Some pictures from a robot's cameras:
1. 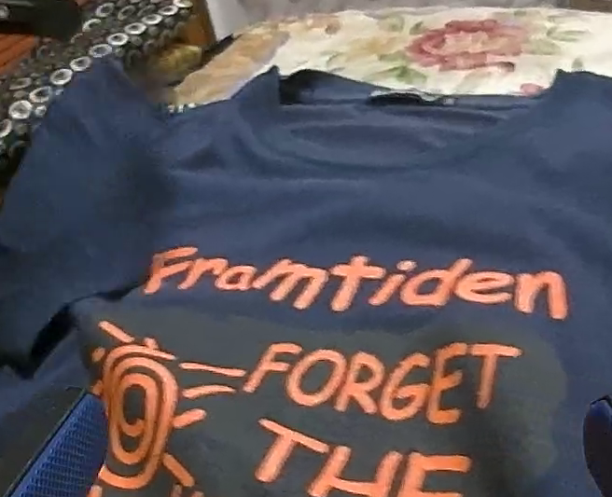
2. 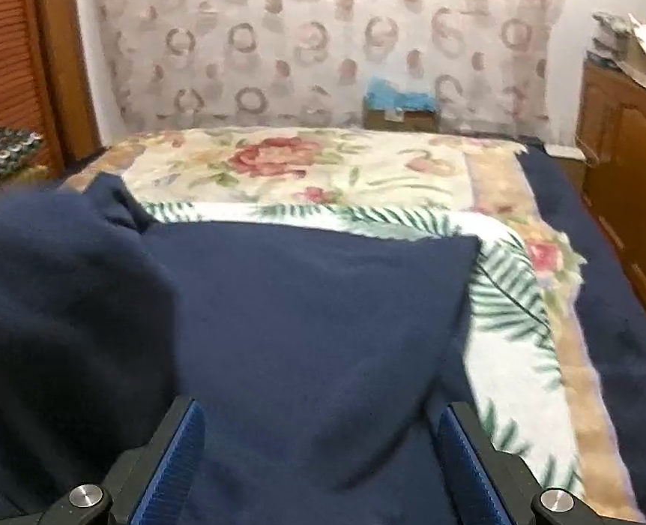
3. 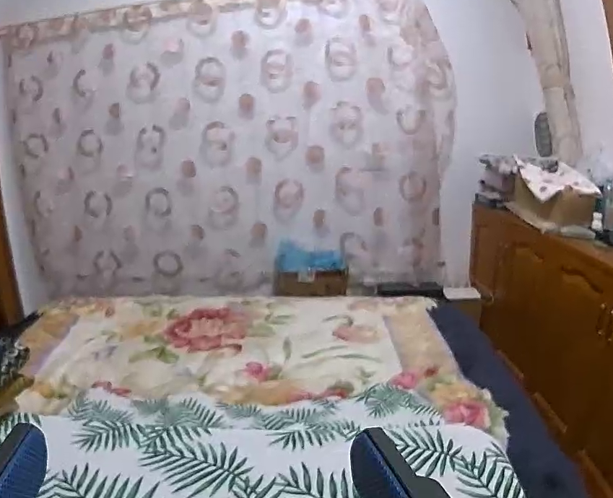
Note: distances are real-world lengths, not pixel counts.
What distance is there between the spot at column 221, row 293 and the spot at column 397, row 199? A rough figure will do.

It's about 990 mm.

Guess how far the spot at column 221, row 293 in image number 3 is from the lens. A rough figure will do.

Close to 2195 mm.

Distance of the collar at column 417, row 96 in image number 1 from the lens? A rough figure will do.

345 mm.

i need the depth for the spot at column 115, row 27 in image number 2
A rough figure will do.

It's roughly 1955 mm from the lens.

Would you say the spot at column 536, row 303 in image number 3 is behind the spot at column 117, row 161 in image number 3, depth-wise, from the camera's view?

no

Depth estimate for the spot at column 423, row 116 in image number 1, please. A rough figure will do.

The spot at column 423, row 116 in image number 1 sits about 332 mm away.

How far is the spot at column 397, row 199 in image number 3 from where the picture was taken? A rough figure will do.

The spot at column 397, row 199 in image number 3 sits about 2139 mm away.

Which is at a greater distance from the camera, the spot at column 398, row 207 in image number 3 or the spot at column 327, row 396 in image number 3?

The spot at column 398, row 207 in image number 3, it's more distant.

